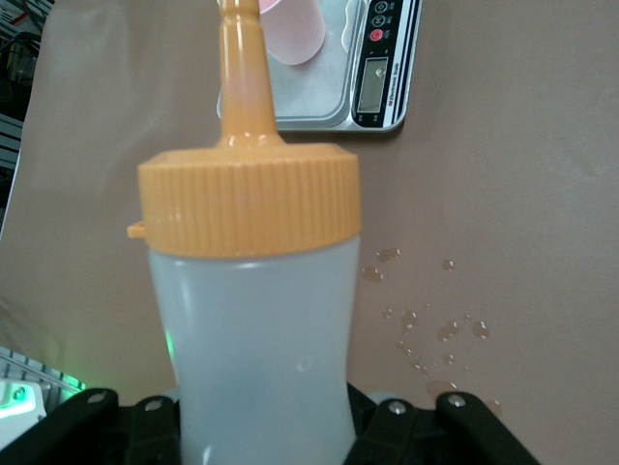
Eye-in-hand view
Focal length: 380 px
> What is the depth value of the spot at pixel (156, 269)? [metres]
Approx. 0.091 m.
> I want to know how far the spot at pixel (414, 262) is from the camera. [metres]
Approx. 0.330 m.
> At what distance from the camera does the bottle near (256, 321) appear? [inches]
Approx. 3.4 in.
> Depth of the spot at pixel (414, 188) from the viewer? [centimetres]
Approx. 33.9 cm.
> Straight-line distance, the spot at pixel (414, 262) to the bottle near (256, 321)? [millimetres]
Approx. 264 mm.
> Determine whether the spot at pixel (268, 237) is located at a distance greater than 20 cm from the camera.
No.
